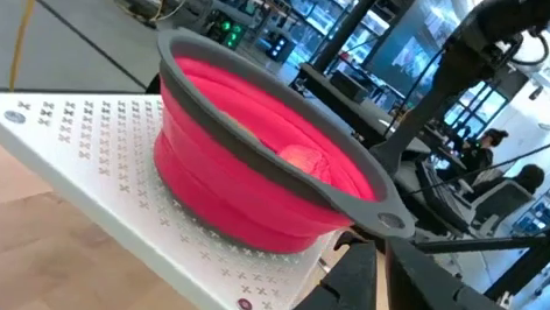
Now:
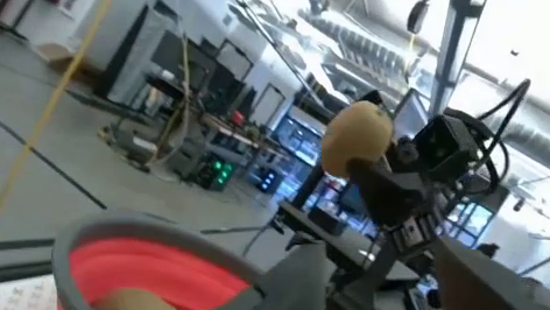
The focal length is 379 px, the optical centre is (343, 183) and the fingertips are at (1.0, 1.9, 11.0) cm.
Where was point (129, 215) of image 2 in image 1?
[202, 39]
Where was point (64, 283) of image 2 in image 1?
[184, 82]
